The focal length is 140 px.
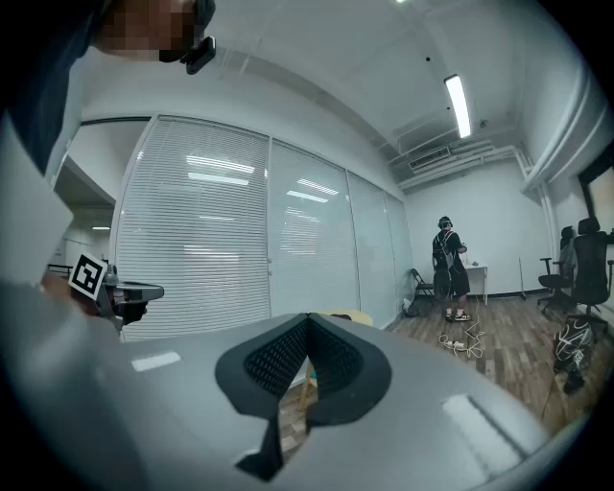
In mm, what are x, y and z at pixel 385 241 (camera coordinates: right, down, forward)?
(1298, -50, 2292)

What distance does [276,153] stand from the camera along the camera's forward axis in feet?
4.400

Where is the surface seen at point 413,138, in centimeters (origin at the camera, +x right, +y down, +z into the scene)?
(223.6, -224.3, 226.8)

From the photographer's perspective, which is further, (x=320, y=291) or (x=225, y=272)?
(x=320, y=291)

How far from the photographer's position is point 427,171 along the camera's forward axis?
2.528m

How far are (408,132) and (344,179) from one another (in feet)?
6.677

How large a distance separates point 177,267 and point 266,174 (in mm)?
1048

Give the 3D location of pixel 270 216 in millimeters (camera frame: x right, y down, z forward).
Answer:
(-328, -238, 1202)

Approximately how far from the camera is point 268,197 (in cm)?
121.4

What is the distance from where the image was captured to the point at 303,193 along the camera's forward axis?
1450 millimetres

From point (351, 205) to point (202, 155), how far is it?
1.732 metres

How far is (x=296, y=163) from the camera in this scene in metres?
1.466

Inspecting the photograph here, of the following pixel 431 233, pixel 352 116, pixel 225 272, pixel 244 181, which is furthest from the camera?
pixel 431 233

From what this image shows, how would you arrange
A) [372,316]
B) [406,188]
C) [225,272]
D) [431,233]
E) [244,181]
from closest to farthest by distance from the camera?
[225,272]
[244,181]
[372,316]
[431,233]
[406,188]

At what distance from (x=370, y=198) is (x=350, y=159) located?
71.3 cm

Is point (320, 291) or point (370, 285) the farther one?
point (370, 285)

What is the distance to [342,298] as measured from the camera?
152.2cm

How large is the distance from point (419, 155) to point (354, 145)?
5.495 feet

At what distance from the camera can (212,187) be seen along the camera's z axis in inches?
38.12

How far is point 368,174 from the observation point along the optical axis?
7.636ft

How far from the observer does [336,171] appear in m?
1.823

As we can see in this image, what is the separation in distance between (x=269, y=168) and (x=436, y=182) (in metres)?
3.847

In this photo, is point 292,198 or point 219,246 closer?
point 219,246
